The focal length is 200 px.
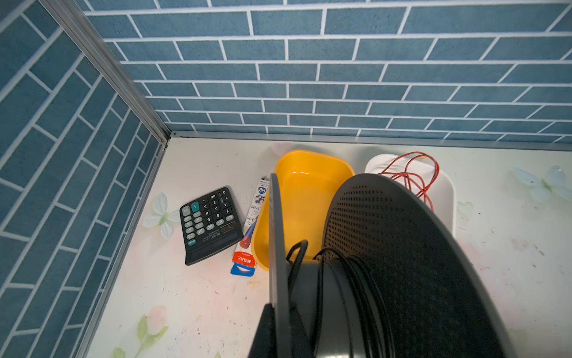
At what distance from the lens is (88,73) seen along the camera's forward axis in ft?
1.312

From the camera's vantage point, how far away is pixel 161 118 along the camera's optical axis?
571mm

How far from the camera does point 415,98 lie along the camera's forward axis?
0.431 m

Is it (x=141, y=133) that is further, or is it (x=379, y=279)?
(x=141, y=133)

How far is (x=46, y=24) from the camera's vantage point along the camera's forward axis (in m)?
0.335

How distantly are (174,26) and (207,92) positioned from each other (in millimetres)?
131

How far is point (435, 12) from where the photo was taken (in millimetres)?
306

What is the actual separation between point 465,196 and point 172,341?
650 mm

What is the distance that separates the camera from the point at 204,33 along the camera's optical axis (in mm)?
368

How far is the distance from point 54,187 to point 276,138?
45.7 centimetres

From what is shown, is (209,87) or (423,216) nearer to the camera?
(423,216)

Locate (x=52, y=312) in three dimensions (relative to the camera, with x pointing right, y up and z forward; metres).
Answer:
(-0.404, -0.194, 0.357)

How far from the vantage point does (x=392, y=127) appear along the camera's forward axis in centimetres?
50.9

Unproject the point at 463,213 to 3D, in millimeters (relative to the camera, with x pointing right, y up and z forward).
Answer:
(389, -34, 420)

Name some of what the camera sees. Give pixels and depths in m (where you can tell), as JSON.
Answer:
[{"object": "calculator", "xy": [208, 224], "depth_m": 0.427}, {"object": "black cable", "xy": [359, 288]}, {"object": "yellow bin", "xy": [312, 161], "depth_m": 0.446}, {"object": "pen packet", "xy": [252, 223]}, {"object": "grey spool", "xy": [402, 263], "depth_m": 0.097}]

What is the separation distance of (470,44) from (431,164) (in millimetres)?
189

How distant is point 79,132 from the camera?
0.389 metres
